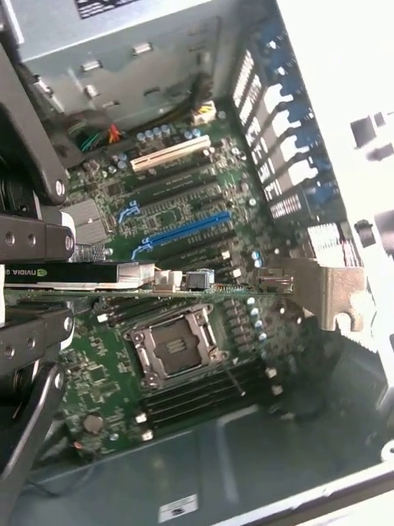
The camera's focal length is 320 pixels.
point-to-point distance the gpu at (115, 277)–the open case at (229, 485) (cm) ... 22.0
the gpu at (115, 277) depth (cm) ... 12.9
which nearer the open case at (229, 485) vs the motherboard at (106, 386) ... open case
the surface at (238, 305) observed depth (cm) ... 35.6
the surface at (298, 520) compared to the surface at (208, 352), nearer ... surface at (298, 520)
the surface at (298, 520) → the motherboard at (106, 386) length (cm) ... 22.2
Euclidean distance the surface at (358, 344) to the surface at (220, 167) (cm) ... 22.2
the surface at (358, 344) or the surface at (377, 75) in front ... surface at (358, 344)
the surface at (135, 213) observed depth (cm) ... 34.7
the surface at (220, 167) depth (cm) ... 35.2
